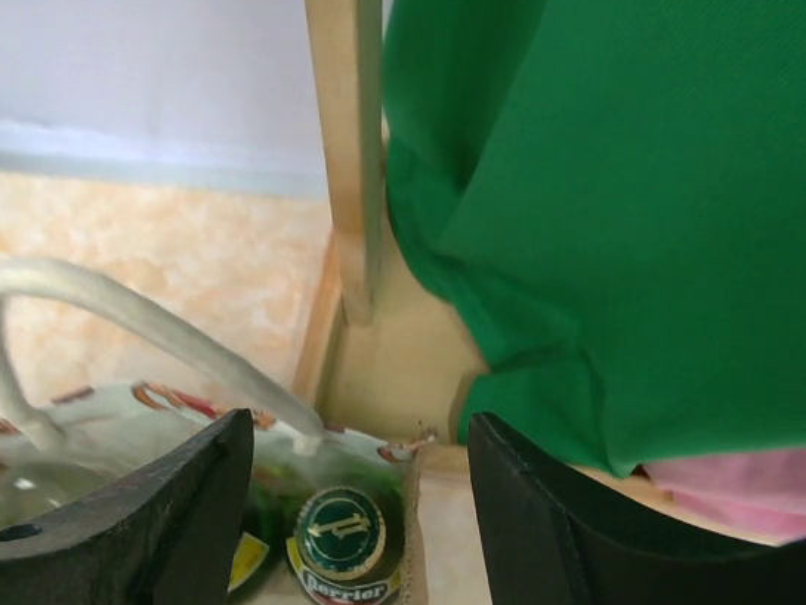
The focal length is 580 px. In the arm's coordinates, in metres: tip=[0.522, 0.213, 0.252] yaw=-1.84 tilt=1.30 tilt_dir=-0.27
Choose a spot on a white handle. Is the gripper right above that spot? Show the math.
White handle: at (55, 280)
Spot straight below the gripper: (369, 527)
Offset right in the image: about -0.072 m
Offset up in the image: about 0.027 m
Image right, in the arm's axes = (cos(yaw), sin(yaw)) = (cos(-1.84), sin(-1.84)) = (-0.266, -0.964)
Image up, in the arm's axes = (-sin(yaw), cos(yaw)) = (0.964, -0.266)
Move = offset right * image right + offset up * image up = -0.072 * (-0.266, -0.964) + 0.027 * (0.964, -0.266) = (0.045, 0.062) m
New position = tip + move = (0.522, 0.213) + (0.045, 0.062) = (0.567, 0.275) m
Distance to move = sqrt(0.045^2 + 0.062^2) = 0.077 m
Lined up (within 0.02 m)? 0.077 >= 0.02, so no
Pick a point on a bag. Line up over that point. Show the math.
Bag: at (111, 425)
Spot straight below the gripper: (369, 527)
Offset right in the image: about -0.114 m
Offset up in the image: about 0.030 m
Image right, in the arm's axes = (cos(yaw), sin(yaw)) = (cos(-1.84), sin(-1.84)) = (-0.266, -0.964)
Image up, in the arm's axes = (-sin(yaw), cos(yaw)) = (0.964, -0.266)
Move = offset right * image right + offset up * image up = -0.114 * (-0.266, -0.964) + 0.030 * (0.964, -0.266) = (0.059, 0.102) m
New position = tip + move = (0.522, 0.213) + (0.059, 0.102) = (0.581, 0.315) m
Distance to move = sqrt(0.059^2 + 0.102^2) = 0.118 m
Lined up before the move (within 0.02 m)? 0.118 >= 0.02, so no
